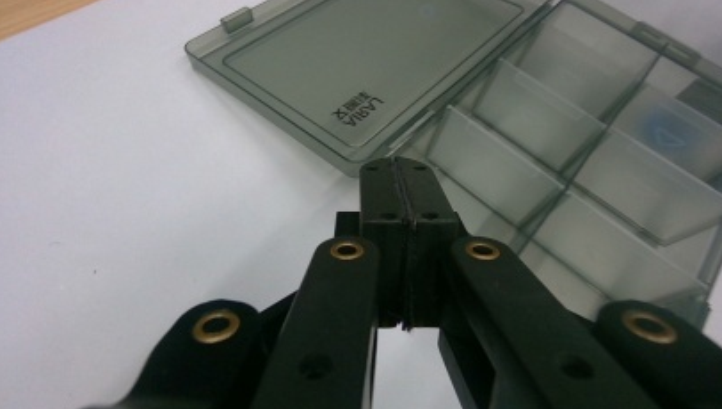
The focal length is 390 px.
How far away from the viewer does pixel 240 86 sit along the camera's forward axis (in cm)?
21.7

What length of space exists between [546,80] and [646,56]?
6.0 centimetres

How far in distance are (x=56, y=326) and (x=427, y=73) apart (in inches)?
8.98

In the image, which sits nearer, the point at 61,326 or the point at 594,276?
the point at 61,326

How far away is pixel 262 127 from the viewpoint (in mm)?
209

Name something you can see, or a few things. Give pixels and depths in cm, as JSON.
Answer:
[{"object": "tray", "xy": [601, 153], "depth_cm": 19.1}]

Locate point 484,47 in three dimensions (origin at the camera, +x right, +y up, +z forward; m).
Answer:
(0.085, 0.109, 0.265)

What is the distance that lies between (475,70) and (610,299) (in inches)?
5.07

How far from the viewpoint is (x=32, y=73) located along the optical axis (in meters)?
0.208

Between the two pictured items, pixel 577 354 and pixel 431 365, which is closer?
pixel 577 354

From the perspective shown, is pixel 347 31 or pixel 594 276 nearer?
pixel 594 276

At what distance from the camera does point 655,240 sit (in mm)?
201

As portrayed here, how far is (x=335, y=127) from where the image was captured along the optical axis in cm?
21.1

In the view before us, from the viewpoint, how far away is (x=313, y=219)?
186 millimetres

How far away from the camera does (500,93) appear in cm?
20.8

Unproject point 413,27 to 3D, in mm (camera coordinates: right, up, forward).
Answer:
(36, 123, 266)

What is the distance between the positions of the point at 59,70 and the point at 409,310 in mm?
236

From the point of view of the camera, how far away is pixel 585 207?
0.159 meters
